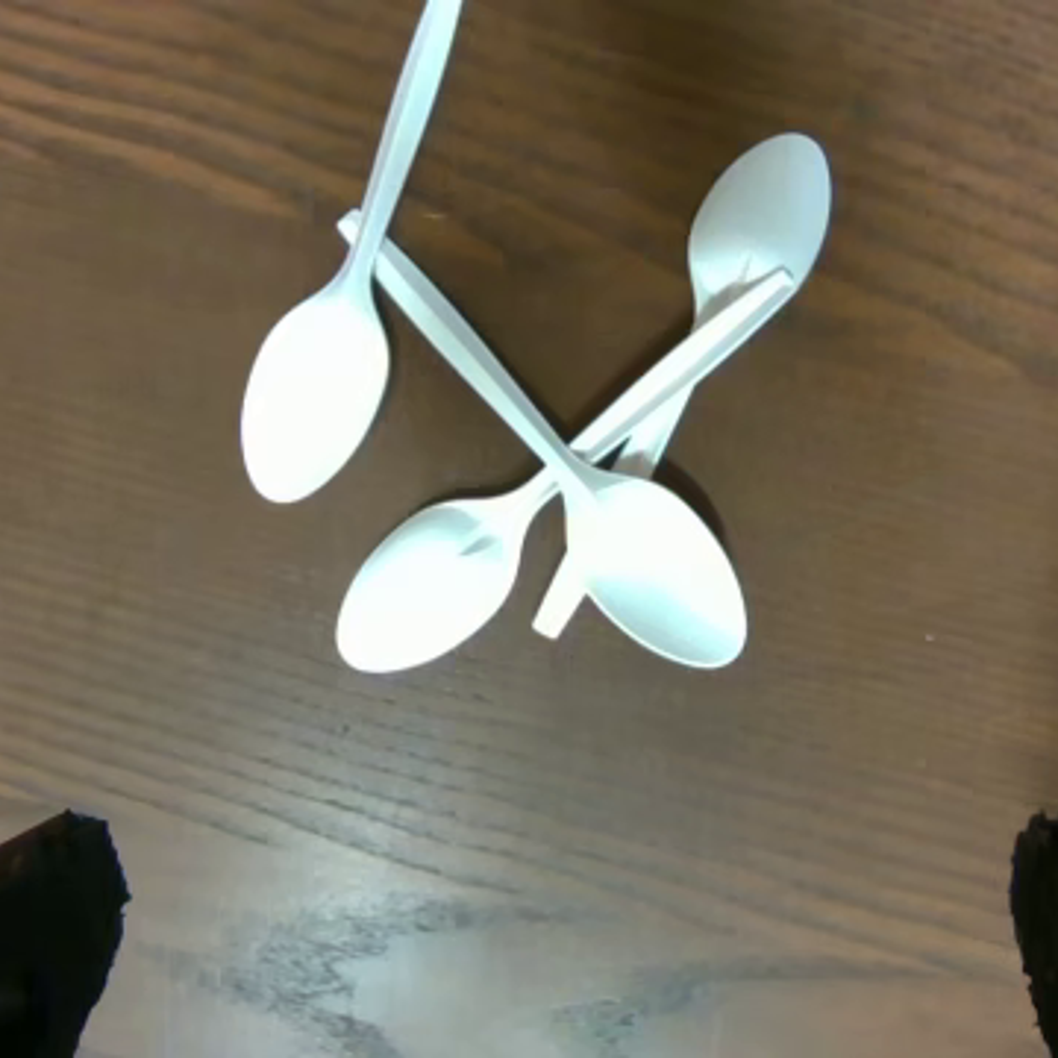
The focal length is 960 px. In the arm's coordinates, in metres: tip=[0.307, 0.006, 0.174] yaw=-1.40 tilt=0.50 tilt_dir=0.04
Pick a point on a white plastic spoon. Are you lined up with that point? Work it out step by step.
White plastic spoon: at (427, 592)
Going straight down, the gripper lands at: (504, 671)
Offset right in the image: about -0.022 m
Offset up in the image: about 0.023 m
Image right, in the arm's axes = (cos(yaw), sin(yaw)) = (cos(-1.40), sin(-1.40)) = (0.170, -0.985)
Image up, in the arm's axes = (-sin(yaw), cos(yaw)) = (0.985, 0.170)
Move = offset right * image right + offset up * image up = -0.022 * (0.170, -0.985) + 0.023 * (0.985, 0.170) = (0.019, 0.026) m
Goal = tip + move = (0.307, 0.006) + (0.019, 0.026) = (0.326, 0.032) m
Length of the move = sqrt(0.019^2 + 0.026^2) = 0.032 m
Lined up (within 0.02 m)? 0.032 >= 0.02, so no
